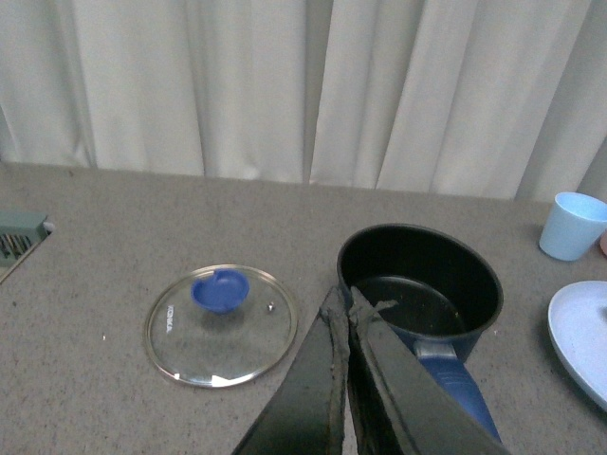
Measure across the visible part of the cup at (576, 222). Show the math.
Physical span ≈ 10.6 cm
Edge pixels: (563, 260), (587, 195)
Span in pixels = √((587 - 563)² + (260 - 195)²) = 69 px
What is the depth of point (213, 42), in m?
0.58
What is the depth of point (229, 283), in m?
0.41
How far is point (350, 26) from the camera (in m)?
0.54
